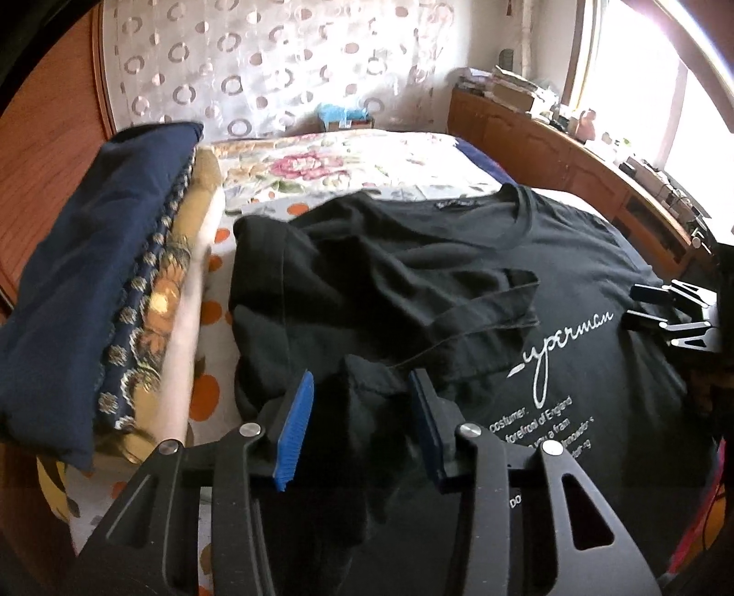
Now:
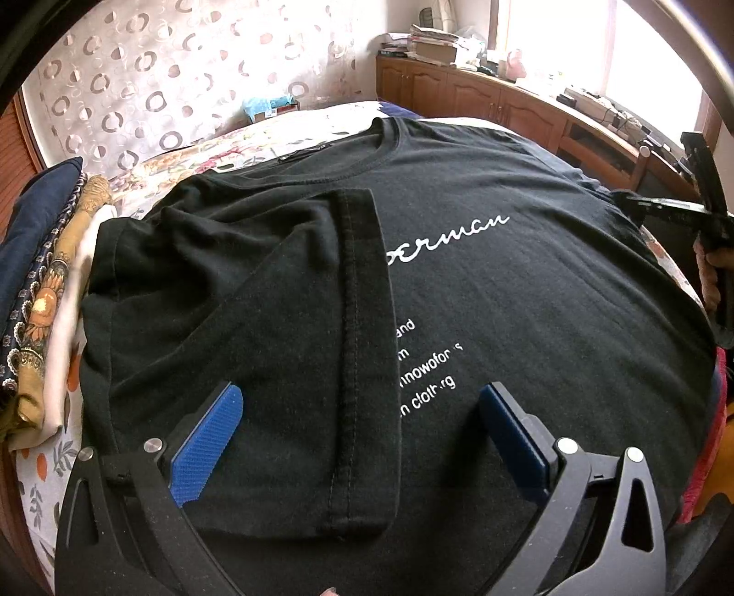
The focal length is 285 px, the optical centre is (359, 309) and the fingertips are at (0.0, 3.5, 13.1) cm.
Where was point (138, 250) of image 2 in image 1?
[312, 270]
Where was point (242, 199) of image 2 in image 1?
[423, 245]
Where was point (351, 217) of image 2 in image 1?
[528, 298]
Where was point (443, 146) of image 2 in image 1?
[561, 228]
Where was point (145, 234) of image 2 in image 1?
[313, 251]
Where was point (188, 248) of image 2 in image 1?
[389, 292]
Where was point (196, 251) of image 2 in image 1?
[399, 299]
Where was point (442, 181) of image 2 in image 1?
[570, 270]
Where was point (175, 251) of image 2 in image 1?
[377, 292]
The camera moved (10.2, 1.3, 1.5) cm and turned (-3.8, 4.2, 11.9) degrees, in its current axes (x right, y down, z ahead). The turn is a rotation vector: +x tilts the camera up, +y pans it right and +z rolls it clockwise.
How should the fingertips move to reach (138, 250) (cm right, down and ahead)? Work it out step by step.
Match in image 1: (312, 270)
Lens distortion: too large to triangulate
Depth by eye ≈ 14.6 cm
Right of the camera ≈ -14.9 cm
Down from the camera ≈ -3.9 cm
Offset = (right, down, depth) - fingertips = (-14.9, -3.9, 14.6) - (0.0, 3.5, 13.1) = (-14.9, -7.4, 1.5) cm
Between the fingers? no
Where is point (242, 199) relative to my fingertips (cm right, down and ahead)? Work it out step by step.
Match in image 1: (423, 245)
Lens distortion: too large to triangulate
Depth by eye ≈ 18.9 cm
Right of the camera ≈ -8.7 cm
Down from the camera ≈ -8.2 cm
Offset = (right, down, depth) - fingertips = (-8.7, -8.2, 18.9) - (0.0, 3.5, 13.1) = (-8.7, -11.7, 5.8) cm
Between the fingers? no
